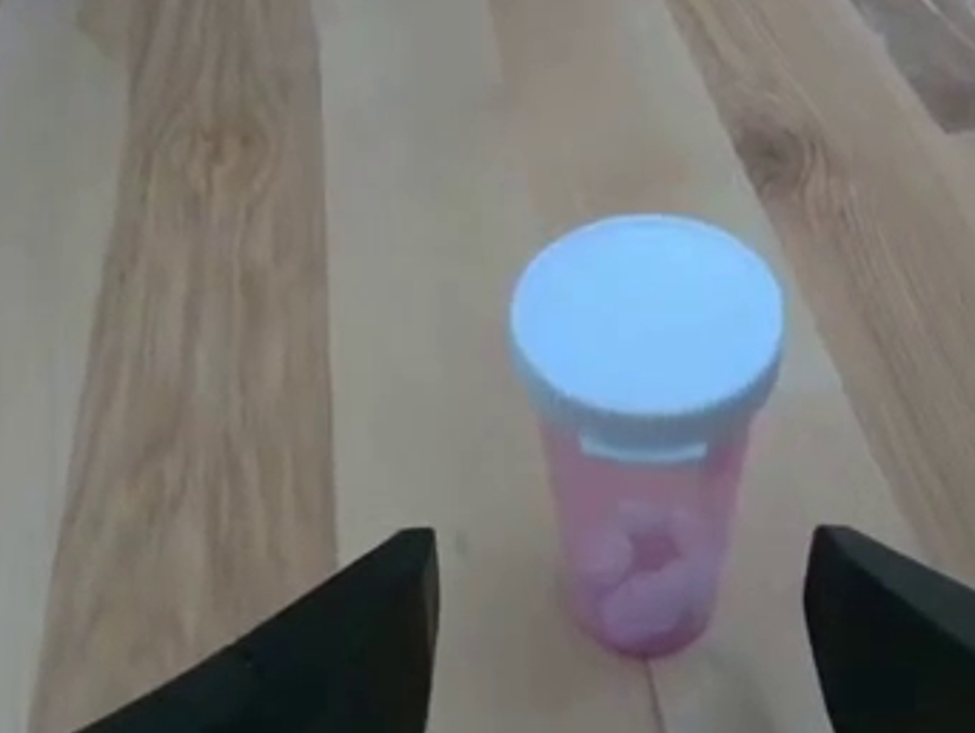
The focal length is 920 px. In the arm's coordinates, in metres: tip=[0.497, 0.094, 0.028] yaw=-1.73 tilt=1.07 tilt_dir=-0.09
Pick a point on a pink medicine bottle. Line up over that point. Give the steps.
Pink medicine bottle: at (642, 434)
Going straight down, the gripper lands at: (628, 565)
Gap right in the picture ≈ 0.002 m
Gap up in the picture ≈ -0.003 m
Picture right, in the arm's axes = (cos(yaw), sin(yaw)) = (cos(-1.73), sin(-1.73)) = (-0.159, -0.987)
Picture up, in the arm's axes = (-sin(yaw), cos(yaw)) = (0.987, -0.159)
Move = gap right * picture right + gap up * picture up = 0.002 * (-0.159, -0.987) + (-0.003) * (0.987, -0.159) = (-0.003, -0.001) m
New position = tip + move = (0.497, 0.094) + (-0.003, -0.001) = (0.494, 0.093) m
Length of the move = sqrt((-0.003)^2 + (-0.001)^2) = 0.003 m
Lined up before moving (within 0.02 m)? 0.003 < 0.02, so yes
